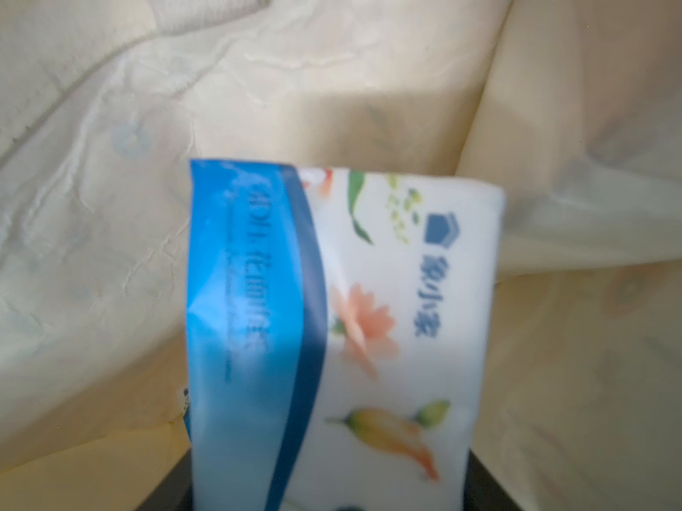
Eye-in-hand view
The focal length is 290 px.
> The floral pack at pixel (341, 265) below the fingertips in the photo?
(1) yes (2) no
(2) no
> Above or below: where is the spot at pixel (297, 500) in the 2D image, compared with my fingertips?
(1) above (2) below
(2) below
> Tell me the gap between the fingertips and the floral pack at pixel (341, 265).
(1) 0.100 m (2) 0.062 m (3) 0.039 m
(2) 0.062 m
